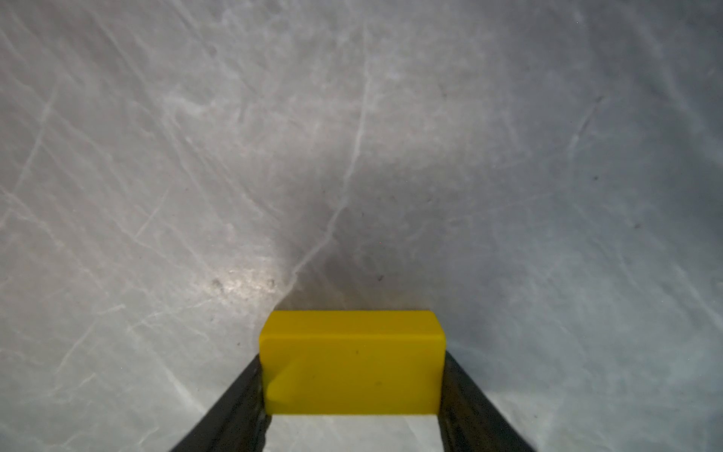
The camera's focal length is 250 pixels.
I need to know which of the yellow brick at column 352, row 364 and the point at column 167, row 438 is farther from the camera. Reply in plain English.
Looks like the point at column 167, row 438.

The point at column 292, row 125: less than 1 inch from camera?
Nope.

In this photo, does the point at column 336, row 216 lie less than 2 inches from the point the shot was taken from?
Nope.

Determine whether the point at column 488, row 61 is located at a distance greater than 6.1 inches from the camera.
Nope.

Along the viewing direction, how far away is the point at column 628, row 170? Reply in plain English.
Close to 3.3 inches.

